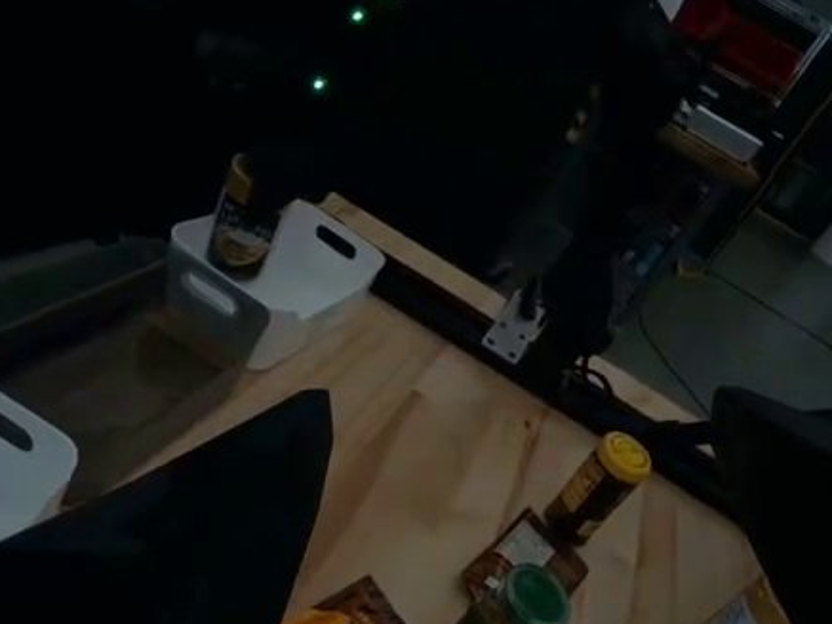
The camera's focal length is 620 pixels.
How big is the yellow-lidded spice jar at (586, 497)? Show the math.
True size ≈ 11.7 cm
Endpoints: (554, 532), (638, 442)
Size in the image = √((638 - 554)² + (532 - 442)²) = 123 px
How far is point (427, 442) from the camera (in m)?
0.601
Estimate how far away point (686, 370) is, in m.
3.030
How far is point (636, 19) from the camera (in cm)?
49.2
